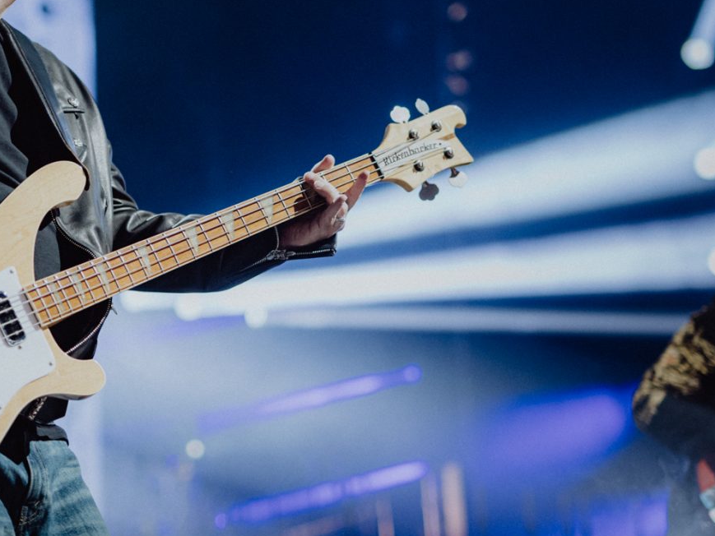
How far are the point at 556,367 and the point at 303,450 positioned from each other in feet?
4.98

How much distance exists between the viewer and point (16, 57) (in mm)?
2299

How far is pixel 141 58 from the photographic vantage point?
5695 mm

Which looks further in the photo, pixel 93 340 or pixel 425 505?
pixel 425 505

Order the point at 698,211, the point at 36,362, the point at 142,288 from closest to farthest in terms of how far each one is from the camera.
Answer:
the point at 36,362, the point at 142,288, the point at 698,211

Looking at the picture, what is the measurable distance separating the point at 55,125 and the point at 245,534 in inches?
152

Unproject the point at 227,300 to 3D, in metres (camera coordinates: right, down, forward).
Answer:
(-0.72, 0.18, 5.96)

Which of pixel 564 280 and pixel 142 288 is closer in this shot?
pixel 142 288

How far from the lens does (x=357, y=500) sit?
20.7ft

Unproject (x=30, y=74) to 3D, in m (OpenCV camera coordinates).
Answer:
(-0.70, -0.41, 2.26)

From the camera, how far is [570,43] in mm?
6254

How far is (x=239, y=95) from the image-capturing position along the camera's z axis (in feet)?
19.7

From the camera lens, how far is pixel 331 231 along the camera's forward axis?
2543mm

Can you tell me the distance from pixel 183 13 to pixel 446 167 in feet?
11.4

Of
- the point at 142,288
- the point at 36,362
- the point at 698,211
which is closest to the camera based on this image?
the point at 36,362

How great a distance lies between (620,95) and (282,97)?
74.9 inches

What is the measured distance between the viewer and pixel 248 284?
5962mm

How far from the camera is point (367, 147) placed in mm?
6289

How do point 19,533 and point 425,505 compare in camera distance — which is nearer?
point 19,533

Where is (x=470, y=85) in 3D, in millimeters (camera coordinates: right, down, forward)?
(672, -1097, 6458)

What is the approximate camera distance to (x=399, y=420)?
250 inches

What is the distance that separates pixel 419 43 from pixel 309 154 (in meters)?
0.96

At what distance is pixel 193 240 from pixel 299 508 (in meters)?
3.98
